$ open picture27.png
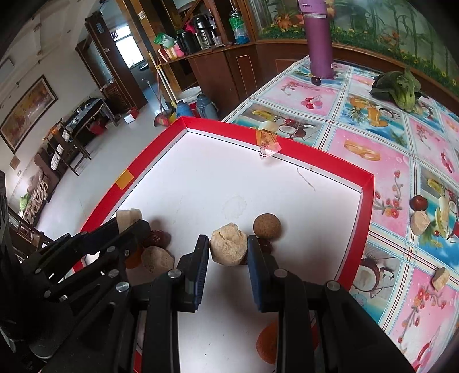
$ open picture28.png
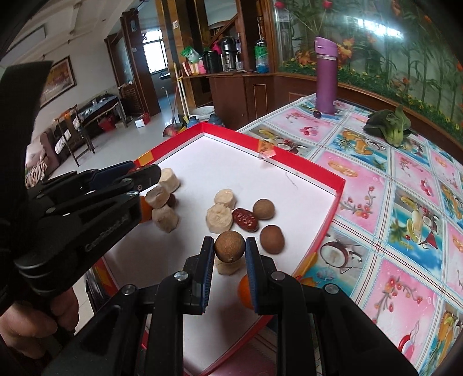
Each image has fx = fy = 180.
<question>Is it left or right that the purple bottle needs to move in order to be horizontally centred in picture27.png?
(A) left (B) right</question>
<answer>(A)</answer>
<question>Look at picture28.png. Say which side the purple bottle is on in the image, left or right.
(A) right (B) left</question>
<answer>(A)</answer>
